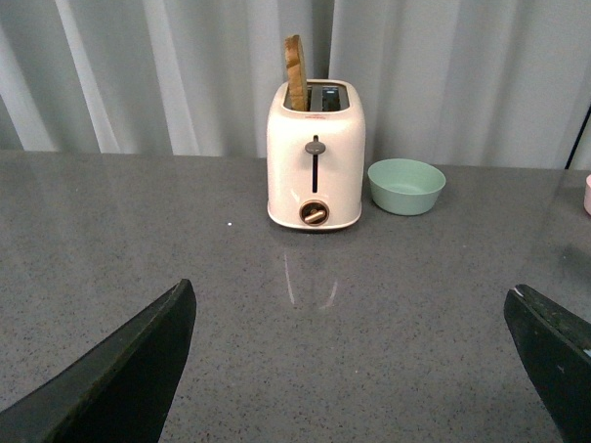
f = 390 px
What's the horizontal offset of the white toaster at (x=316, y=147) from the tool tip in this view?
Left 4 mm.

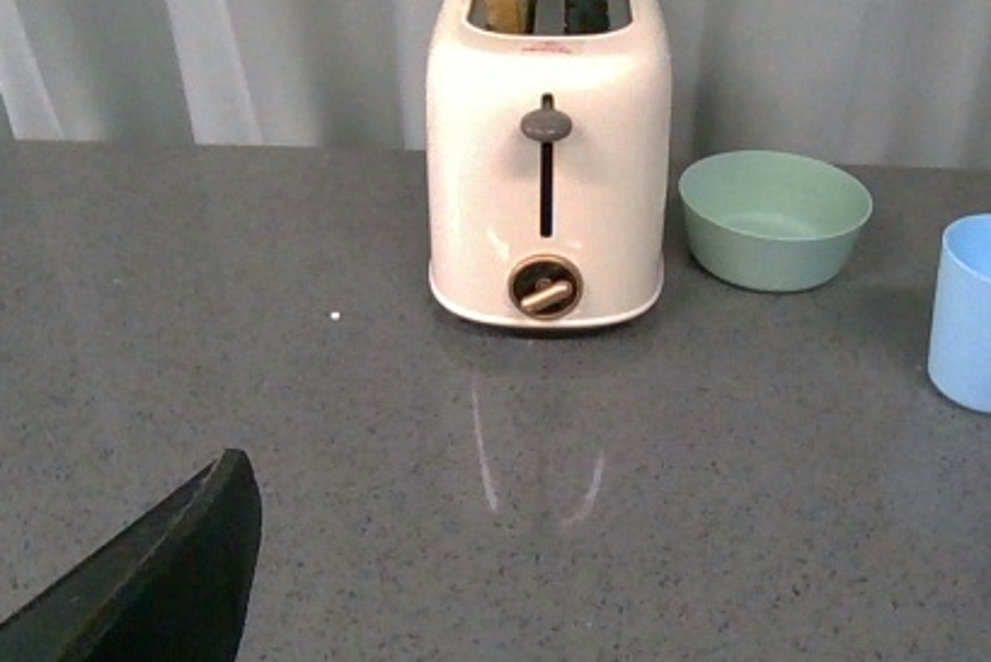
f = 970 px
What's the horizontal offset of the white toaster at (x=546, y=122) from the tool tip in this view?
Left 10 mm.

